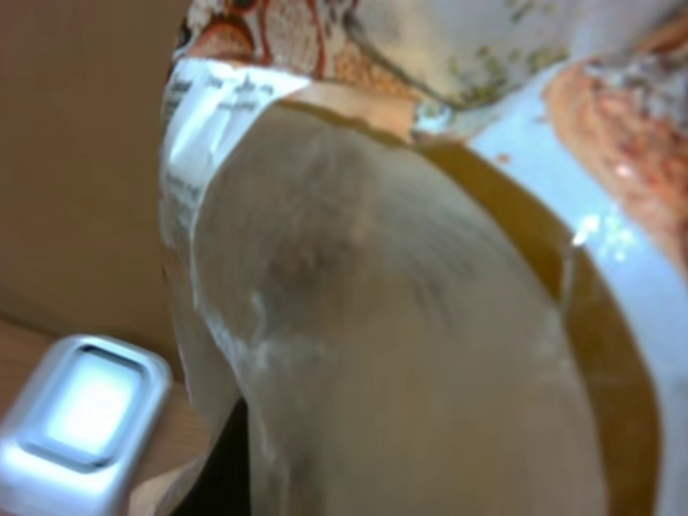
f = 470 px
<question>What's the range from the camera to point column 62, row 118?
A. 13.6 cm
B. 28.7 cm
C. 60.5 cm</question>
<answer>B</answer>
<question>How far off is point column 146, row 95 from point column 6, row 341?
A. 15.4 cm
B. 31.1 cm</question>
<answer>B</answer>
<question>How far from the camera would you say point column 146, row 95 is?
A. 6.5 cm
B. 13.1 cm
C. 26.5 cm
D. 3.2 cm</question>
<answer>C</answer>
